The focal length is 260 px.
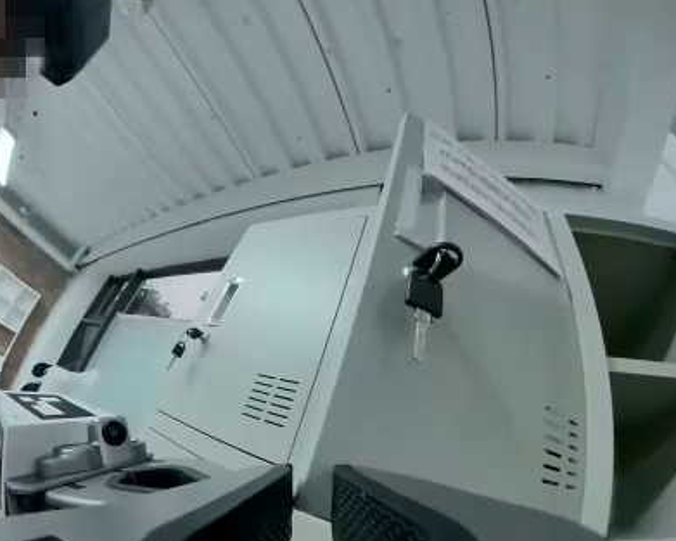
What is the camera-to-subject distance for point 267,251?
0.507 meters

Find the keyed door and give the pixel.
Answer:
(479,407)

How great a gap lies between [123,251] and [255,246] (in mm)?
2893

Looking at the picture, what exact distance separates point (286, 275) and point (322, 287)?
0.081 metres

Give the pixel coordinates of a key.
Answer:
[431, 289]

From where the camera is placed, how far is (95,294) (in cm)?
271.9

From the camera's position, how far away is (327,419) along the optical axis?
108 mm

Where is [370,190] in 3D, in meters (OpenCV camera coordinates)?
(0.172, -0.418, 1.398)

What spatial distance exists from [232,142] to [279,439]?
1.777m

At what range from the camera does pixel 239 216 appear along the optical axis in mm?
1744

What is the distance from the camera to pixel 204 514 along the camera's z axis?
0.045 m

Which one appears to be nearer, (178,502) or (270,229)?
(178,502)

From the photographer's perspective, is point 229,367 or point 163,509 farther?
point 229,367

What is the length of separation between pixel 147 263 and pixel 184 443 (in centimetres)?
289.2

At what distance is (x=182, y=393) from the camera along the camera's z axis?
32.9cm

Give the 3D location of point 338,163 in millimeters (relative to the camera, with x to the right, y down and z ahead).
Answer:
(5, -623, 1532)

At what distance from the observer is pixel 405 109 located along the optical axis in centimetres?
125.6

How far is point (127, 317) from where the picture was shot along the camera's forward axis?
2.087m
